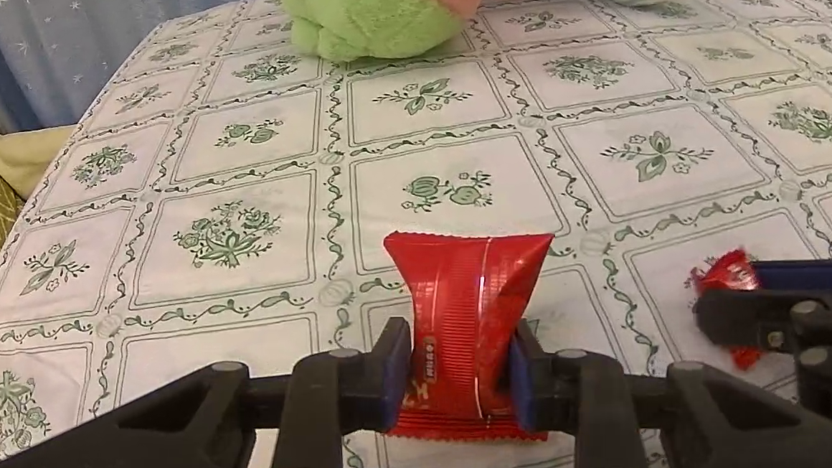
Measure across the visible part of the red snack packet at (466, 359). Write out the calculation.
Real size: about 5.6 cm
Edge pixels: (466, 440), (468, 238)
Size in the image = sqrt((468 - 466)^2 + (440 - 238)^2) = 202 px
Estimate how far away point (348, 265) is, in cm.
20.5
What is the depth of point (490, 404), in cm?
12.9
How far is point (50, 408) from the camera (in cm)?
15.5
